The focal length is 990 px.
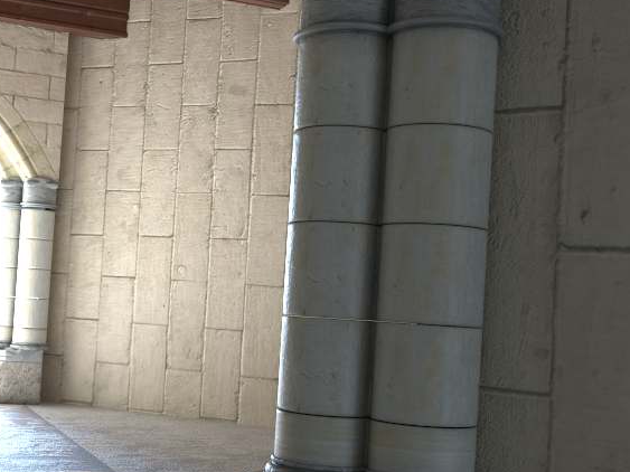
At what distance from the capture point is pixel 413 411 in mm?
2278

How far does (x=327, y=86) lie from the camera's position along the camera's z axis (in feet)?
7.95

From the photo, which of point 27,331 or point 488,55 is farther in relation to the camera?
point 27,331

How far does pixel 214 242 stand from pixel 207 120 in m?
0.94

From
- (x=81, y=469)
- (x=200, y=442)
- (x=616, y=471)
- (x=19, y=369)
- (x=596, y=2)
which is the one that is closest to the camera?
(x=616, y=471)

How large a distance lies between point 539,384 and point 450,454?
0.93 feet

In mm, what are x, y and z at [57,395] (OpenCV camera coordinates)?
(-2059, 1276, 7764)

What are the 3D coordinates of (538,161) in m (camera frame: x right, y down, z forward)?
(0.53, -0.18, 2.44)

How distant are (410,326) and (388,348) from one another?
0.25ft

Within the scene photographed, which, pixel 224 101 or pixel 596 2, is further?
pixel 224 101

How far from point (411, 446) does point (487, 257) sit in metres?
0.52

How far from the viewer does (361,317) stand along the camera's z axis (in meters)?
2.38

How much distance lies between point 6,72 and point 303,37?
18.5 feet

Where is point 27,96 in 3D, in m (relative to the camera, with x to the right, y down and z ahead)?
(-2.24, -1.09, 7.62)

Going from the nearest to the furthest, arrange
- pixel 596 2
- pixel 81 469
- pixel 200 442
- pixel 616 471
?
pixel 616 471
pixel 596 2
pixel 81 469
pixel 200 442

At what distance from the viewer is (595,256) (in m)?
2.33

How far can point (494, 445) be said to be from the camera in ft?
7.96

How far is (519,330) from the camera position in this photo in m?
2.42

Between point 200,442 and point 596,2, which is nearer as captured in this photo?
point 596,2

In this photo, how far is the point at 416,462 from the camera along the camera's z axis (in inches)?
89.1

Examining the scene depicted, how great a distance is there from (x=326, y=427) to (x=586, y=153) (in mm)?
882

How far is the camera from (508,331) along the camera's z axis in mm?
2435

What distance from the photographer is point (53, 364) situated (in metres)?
7.80
